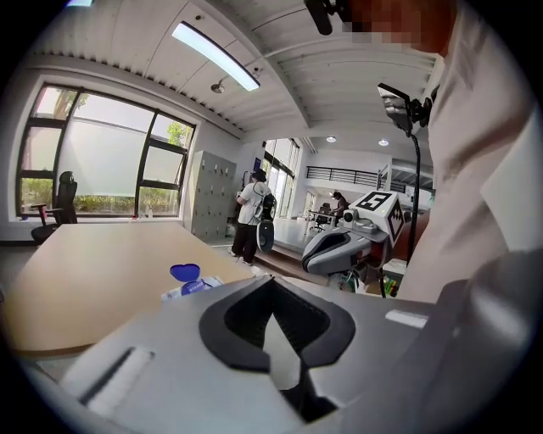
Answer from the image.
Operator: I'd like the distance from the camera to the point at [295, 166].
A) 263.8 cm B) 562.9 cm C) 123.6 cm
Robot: B
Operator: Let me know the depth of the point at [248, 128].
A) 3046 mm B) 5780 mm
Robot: A
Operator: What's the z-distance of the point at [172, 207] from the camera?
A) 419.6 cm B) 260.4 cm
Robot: B
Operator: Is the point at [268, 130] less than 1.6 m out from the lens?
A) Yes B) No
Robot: B
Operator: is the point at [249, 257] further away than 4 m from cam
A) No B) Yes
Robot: A
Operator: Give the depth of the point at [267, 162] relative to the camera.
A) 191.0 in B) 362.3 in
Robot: A
